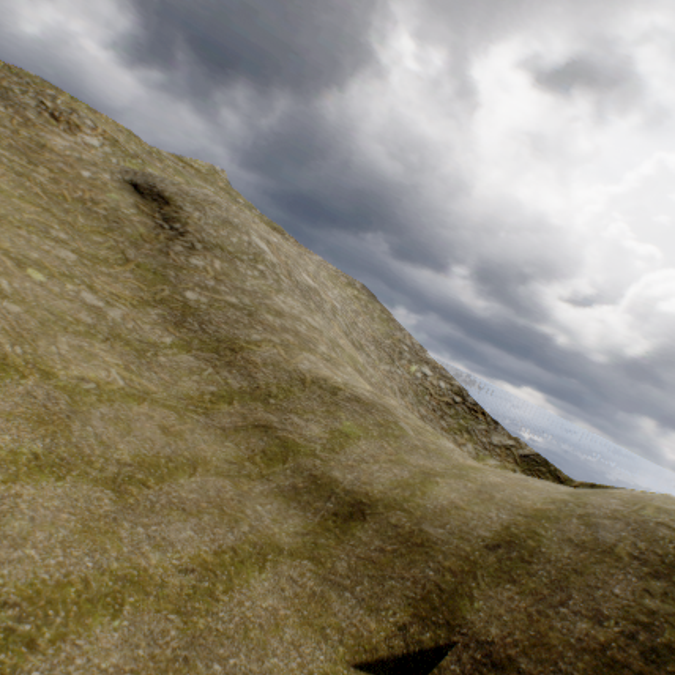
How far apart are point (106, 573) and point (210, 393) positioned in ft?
26.8

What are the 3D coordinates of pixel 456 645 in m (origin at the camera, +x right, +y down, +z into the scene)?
(2.25, 5.84, 9.25)

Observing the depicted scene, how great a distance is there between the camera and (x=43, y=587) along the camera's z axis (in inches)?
287

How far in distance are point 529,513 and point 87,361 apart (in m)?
12.5

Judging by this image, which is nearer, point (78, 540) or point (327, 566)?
point (78, 540)

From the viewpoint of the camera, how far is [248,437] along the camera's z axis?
14.6 metres

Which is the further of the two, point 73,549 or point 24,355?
point 24,355

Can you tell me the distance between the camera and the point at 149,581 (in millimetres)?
8445

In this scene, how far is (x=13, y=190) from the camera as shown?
2078cm

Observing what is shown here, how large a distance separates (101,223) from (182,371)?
37.8ft

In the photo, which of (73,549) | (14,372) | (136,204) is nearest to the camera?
(73,549)

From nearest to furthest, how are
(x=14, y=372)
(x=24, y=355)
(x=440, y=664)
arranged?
(x=440, y=664)
(x=14, y=372)
(x=24, y=355)

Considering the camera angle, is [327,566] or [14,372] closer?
[327,566]

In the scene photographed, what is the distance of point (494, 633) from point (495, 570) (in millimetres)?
1634

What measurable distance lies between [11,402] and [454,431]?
3133 cm

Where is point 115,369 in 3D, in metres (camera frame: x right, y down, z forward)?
(-6.37, 0.96, 14.46)

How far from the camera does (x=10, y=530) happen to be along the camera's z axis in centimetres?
775

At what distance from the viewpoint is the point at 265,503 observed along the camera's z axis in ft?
39.4

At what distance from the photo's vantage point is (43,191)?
2313cm

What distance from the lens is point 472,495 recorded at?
13715 mm

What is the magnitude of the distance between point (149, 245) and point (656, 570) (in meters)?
22.8

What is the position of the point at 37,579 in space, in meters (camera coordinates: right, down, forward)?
(-4.49, 3.63, 7.34)

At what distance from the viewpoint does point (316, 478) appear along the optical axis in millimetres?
13579
